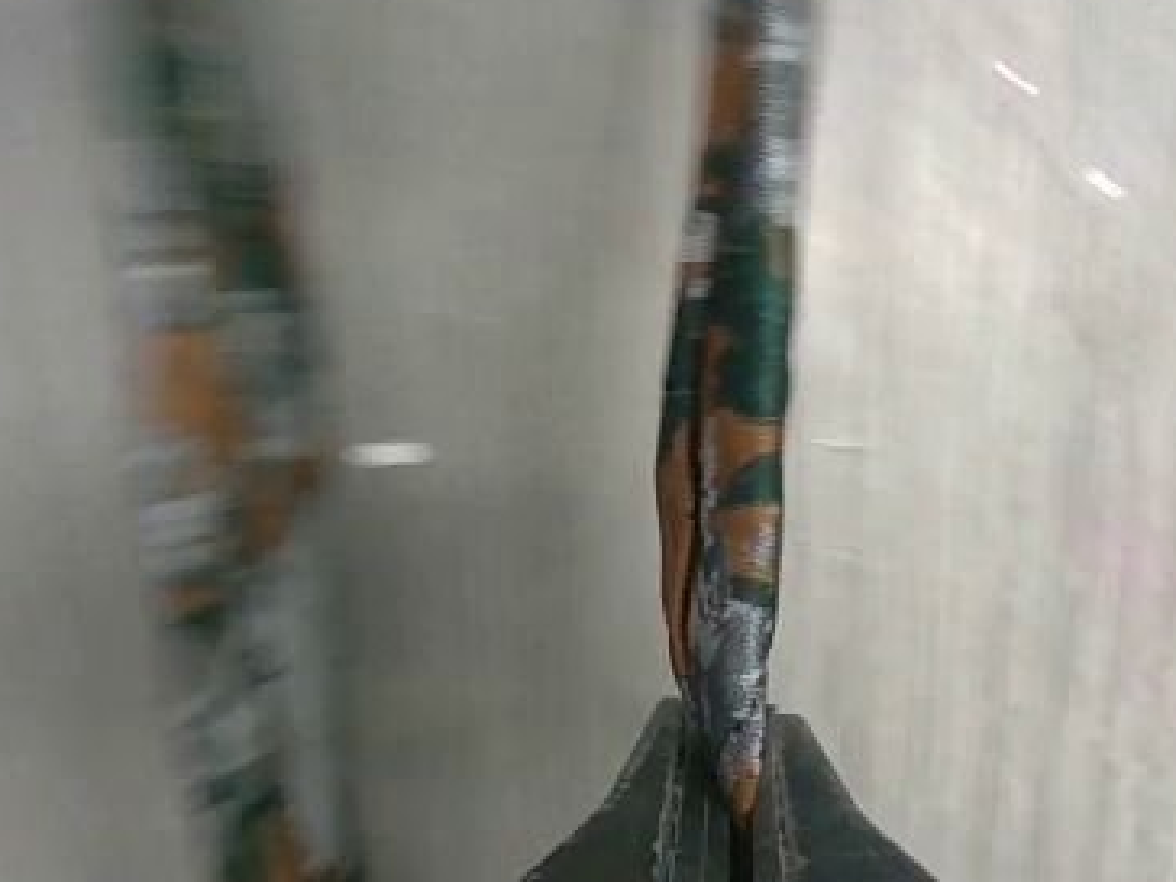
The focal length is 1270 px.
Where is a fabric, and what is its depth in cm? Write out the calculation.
Position in the image: (224, 360)
Edge pixels: (133, 379), (316, 362)
Size in the image = √((316 - 133)² + (379 - 362)²) = 184 px
Actual size ≈ 2.3 cm
Distance from the camera = focal length × actual size / size in the image = 1270 × 2.3 / 184 = 15.9 cm
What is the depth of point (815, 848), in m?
0.10
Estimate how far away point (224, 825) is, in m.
0.18
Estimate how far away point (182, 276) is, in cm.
15.7
